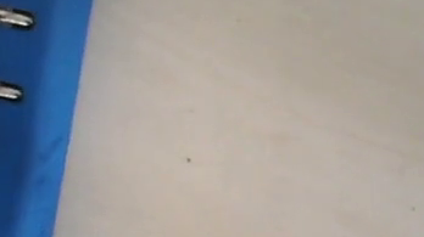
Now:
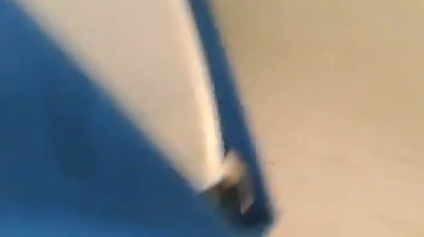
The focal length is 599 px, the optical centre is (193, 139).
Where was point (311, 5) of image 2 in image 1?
out of view
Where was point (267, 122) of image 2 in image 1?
[203, 86]
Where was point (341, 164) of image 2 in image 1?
[294, 143]
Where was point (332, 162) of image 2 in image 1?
[282, 140]
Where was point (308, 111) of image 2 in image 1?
[256, 74]
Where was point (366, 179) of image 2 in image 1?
[323, 162]
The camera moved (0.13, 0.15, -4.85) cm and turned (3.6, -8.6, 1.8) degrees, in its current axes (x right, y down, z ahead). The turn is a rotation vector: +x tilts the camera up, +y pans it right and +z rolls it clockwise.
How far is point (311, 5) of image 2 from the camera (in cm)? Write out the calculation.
Match in image 1: out of view, so can't triangulate
Depth by eye ≈ 20.7 cm
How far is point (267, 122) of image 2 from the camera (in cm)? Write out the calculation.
Match in image 1: (203, 86)
Lens distortion: small
With the camera's turn undone = (203, 86) rotated by (-3.6, 8.6, -1.8) degrees = (293, 122)
Disparity in x = 293 - 267 = 26 px
Pixels from centre = 293 - 193 = 100 px
Depth = (focal length × move right - pixels from centre × move ahead) / disparity = (599 × 0.13 - 100 × (-4.85)) / 26 = (77.87 - (-485)) / 26 = 562.87 / 26 = 21.6 cm
